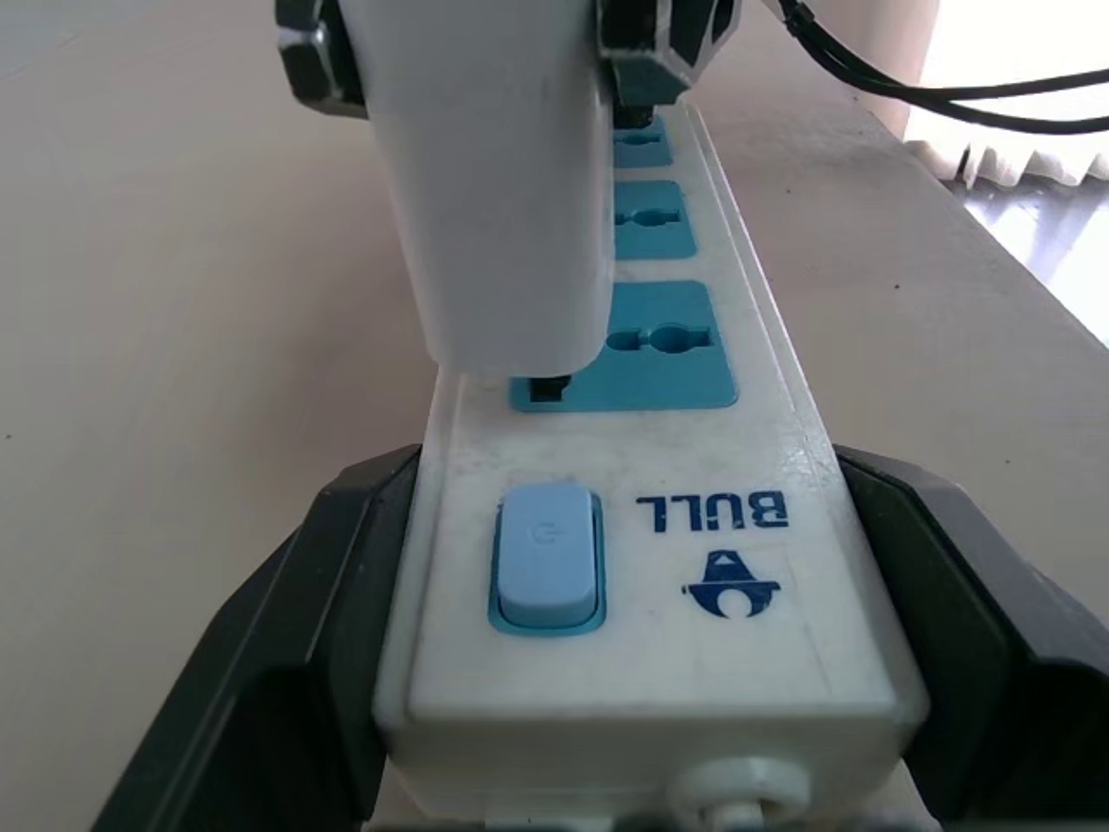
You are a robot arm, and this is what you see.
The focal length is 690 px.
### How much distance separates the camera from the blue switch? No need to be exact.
3 in.

